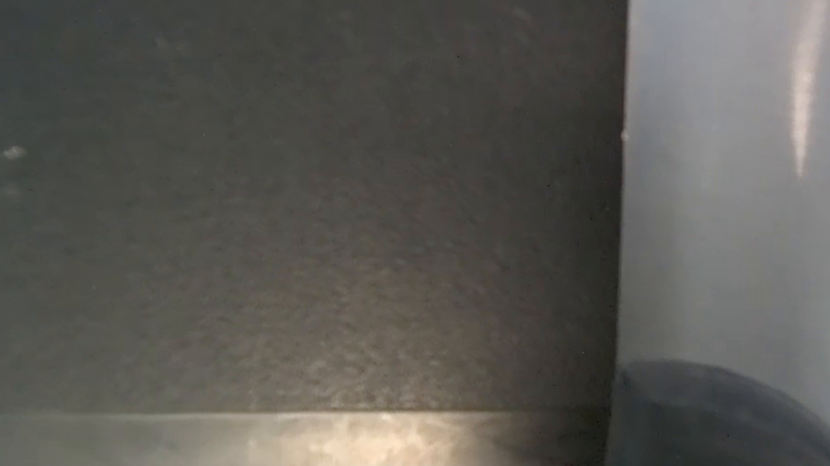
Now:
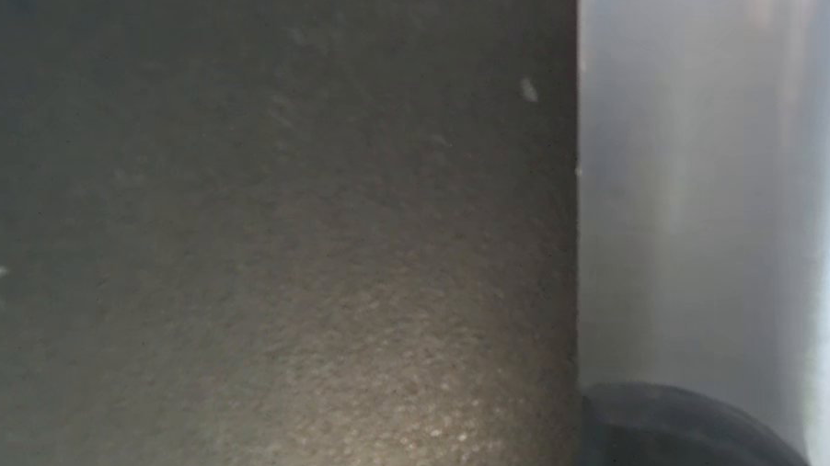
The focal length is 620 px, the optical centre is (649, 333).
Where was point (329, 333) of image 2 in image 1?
[388, 234]
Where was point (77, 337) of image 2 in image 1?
[100, 232]
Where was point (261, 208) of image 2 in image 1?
[320, 87]
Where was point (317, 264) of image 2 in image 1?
[378, 154]
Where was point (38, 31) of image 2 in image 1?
out of view
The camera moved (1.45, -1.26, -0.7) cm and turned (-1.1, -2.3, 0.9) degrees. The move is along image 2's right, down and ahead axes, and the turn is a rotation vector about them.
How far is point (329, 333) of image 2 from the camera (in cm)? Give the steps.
Same point in image 1: (388, 234)
Lens distortion: small
With the camera's turn undone = (388, 234) rotated by (1.1, 2.3, -0.9) degrees = (414, 227)
Shift in y = 227 - 333 = -106 px
Pixels from centre = 227 - 333 = -106 px
Depth = (focal length · move down - pixels from centre · move ahead) / shift = (620 · (-1.26) - (-106) · (-0.7)) / (-106) = (-781.2 - 74.2) / (-106) = -855.4 / (-106) = 8.1 cm
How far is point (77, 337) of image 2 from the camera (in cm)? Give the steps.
Same point in image 1: (100, 232)
Lens distortion: small
With the camera's turn undone = (100, 232) rotated by (1.1, 2.3, -0.9) degrees = (140, 232)
Shift in y = 232 - 337 = -105 px
Pixels from centre = 232 - 333 = -101 px
Depth = (focal length · move down - pixels from centre · move ahead) / shift = (620 · (-1.26) - (-101) · (-0.7)) / (-105) = (-781.2 - 70.7) / (-105) = -851.9 / (-105) = 8.1 cm
